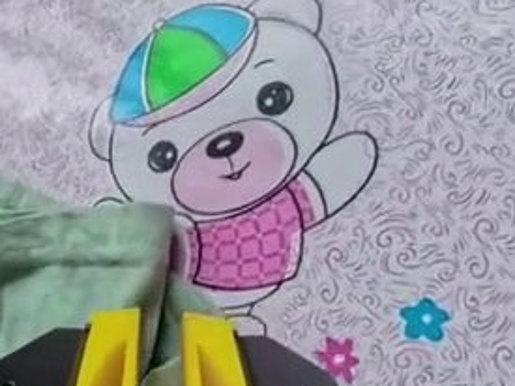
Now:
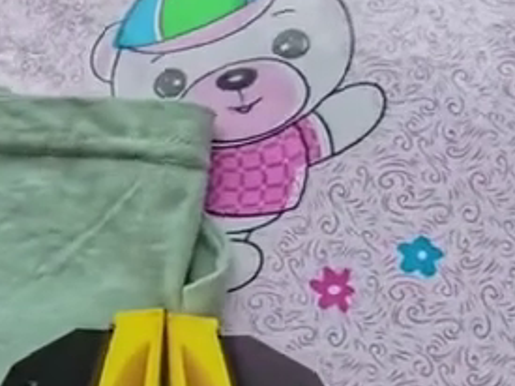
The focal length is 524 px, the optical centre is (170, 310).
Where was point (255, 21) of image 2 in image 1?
[237, 78]
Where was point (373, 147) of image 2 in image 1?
[368, 202]
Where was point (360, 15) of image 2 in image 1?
[342, 54]
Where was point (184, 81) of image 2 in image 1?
[175, 153]
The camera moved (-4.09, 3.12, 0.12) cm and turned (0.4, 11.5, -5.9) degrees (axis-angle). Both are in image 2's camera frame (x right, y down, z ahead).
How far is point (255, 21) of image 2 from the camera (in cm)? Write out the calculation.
Match in image 1: (237, 78)
Lens distortion: too large to triangulate
Depth ~ 20.4 cm
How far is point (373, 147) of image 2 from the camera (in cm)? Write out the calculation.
Match in image 1: (368, 202)
Lens distortion: too large to triangulate
Depth ~ 18.7 cm
